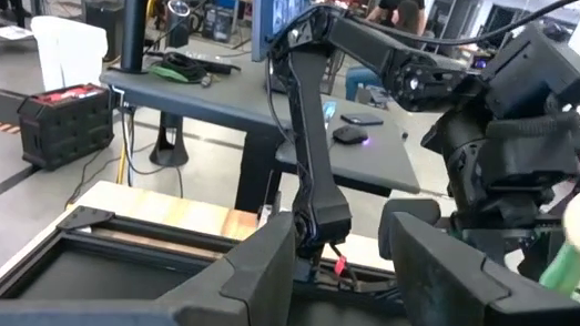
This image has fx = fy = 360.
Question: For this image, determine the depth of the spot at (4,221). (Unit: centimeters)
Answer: 171.8 centimeters

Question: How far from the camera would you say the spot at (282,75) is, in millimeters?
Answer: 530 millimeters

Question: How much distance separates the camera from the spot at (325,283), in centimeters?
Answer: 56.6 centimeters

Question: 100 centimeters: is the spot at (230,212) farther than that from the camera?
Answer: no

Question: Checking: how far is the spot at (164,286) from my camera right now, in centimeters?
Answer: 52.5 centimeters

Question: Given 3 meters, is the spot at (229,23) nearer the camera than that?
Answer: no

